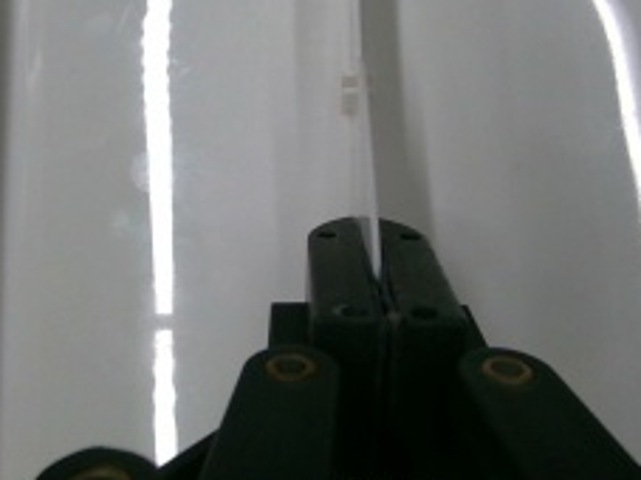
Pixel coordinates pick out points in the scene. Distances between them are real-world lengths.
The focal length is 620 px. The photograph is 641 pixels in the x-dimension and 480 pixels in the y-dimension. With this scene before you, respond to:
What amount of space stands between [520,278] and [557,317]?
0.56 inches

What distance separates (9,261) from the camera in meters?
0.180

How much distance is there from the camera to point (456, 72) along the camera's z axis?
172 millimetres

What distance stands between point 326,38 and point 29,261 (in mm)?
109

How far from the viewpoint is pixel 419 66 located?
0.172m

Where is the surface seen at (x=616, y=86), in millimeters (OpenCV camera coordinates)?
(82, -42, 170)

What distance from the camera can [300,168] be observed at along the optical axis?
17.6cm

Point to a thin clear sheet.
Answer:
[360, 139]

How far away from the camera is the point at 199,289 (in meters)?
0.177

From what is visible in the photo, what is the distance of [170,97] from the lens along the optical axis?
180 millimetres

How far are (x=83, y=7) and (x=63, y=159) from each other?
47 mm

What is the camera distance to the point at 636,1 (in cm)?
17.0

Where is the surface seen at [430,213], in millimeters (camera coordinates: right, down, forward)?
(30, -8, 171)

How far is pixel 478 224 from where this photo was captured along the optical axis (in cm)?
17.1

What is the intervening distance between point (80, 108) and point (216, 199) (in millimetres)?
50
